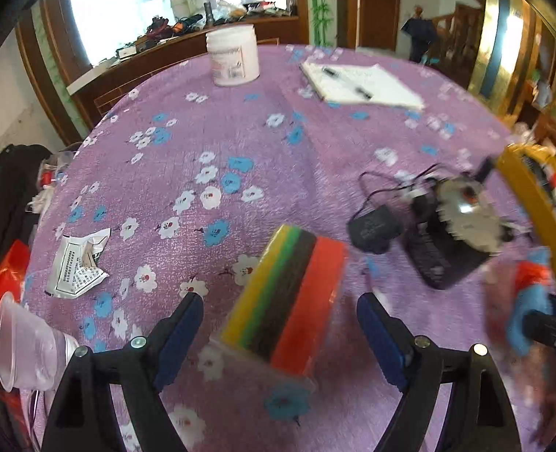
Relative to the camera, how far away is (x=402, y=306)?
122 millimetres

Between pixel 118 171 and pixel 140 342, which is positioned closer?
pixel 140 342

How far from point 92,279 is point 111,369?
0.420 ft

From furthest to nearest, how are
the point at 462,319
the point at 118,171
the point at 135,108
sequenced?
the point at 135,108
the point at 118,171
the point at 462,319

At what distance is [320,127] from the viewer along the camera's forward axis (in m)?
0.234

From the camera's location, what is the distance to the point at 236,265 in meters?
0.150

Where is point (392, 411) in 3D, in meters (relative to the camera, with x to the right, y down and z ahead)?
(0.068, 0.109, 0.085)

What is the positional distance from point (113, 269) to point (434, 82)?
684 mm

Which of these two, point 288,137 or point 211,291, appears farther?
point 288,137

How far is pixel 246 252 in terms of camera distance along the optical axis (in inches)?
6.07

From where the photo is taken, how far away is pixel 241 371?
110mm

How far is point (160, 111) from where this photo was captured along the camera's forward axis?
1.022 ft

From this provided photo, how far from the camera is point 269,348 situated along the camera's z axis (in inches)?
4.05

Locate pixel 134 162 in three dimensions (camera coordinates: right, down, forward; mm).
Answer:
(-181, -82, 236)

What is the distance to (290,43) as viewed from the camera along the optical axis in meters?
0.804

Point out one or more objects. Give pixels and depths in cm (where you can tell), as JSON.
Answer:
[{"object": "plastic cup", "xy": [25, 345]}, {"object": "white jar", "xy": [232, 60], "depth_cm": 29.4}, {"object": "striped sponge pack", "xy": [287, 302], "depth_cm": 11.6}, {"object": "crumpled wrapper", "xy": [78, 265]}]

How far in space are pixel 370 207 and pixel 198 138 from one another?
0.675 ft

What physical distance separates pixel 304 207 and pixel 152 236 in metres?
0.126
